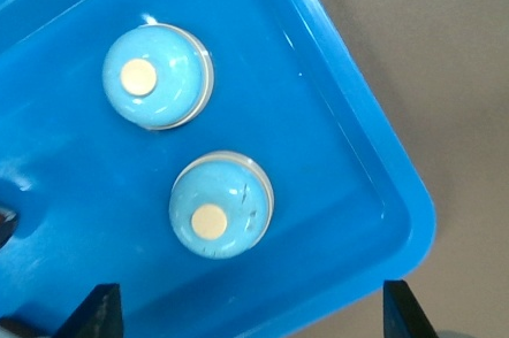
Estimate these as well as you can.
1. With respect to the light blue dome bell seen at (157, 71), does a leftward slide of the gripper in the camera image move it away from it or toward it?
Toward it
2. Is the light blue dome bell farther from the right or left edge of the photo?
Right
